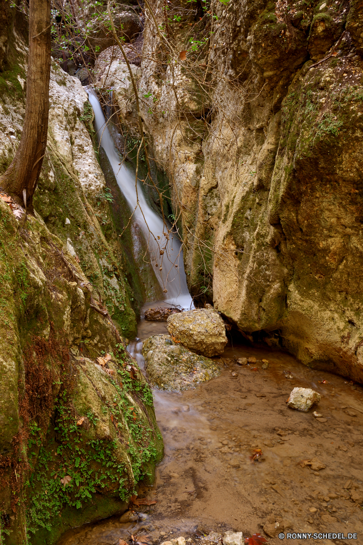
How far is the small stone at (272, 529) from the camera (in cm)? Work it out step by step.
Opposite edges: (263, 526), (278, 526)
Physical size ≈ 13.2 cm
Size in the image = 278 - 263 = 15 px
Focal length ≈ 320 px
Depth = focal length · physical size / size in the image = 320 · 13.2 / 15 = 281.6 cm
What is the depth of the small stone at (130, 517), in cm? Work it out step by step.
Opposite edges: (119, 519), (138, 516)
Physical size ≈ 17.5 cm
Size in the image = √((138 - 119)² + (519 - 516)²) = 19 px
Depth = focal length · physical size / size in the image = 320 · 17.5 / 19 = 294.7 cm
